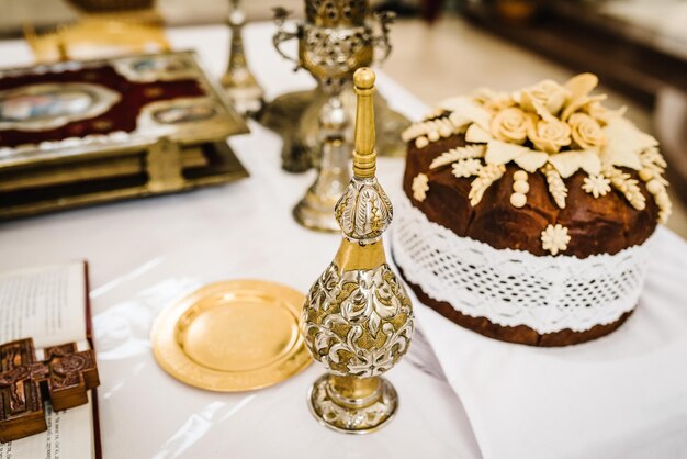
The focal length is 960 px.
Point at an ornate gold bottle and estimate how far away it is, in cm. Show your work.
Position in the image: (357, 299)
Edge pixels: (353, 430), (367, 68)
Size in the image = √((367 - 353)² + (430 - 68)²) = 362 px
Actual size ≈ 26.1 cm
Depth = focal length × actual size / size in the image = 960 × 26.1 / 362 = 69.2 cm
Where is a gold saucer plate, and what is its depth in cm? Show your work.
Position in the image: (233, 336)
Edge pixels: (153, 344), (299, 329)
Size in the image = √((299 - 153)² + (344 - 329)²) = 147 px
Actual size ≈ 12.3 cm
Depth = focal length × actual size / size in the image = 960 × 12.3 / 147 = 80.3 cm
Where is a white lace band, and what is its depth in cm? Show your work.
Position in the image: (515, 277)
Edge pixels: (394, 253), (635, 301)
Size in the image = √((635 - 394)² + (301 - 253)²) = 246 px
Actual size ≈ 20.0 cm
Depth = focal length × actual size / size in the image = 960 × 20.0 / 246 = 78.0 cm
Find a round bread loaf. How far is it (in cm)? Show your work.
Position in the image: (529, 212)
Edge pixels: (393, 238), (665, 188)
Size in the image = √((665 - 393)² + (238 - 188)²) = 277 px
Actual size ≈ 22.4 cm
Depth = focal length × actual size / size in the image = 960 × 22.4 / 277 = 77.6 cm
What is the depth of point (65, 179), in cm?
96.5
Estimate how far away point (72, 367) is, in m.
0.724
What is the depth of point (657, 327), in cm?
81.9
